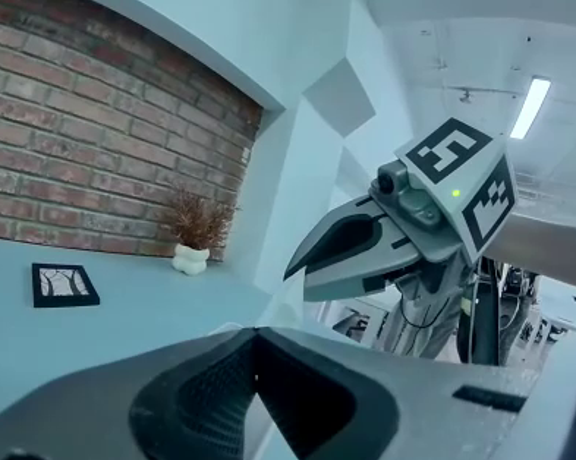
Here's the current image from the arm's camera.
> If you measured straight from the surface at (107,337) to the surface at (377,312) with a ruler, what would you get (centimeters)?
102 cm
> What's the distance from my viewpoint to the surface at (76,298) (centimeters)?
26 cm
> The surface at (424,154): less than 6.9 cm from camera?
no
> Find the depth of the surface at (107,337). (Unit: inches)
9 in
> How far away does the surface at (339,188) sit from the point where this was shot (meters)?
1.62 m
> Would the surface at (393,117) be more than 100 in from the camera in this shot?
no
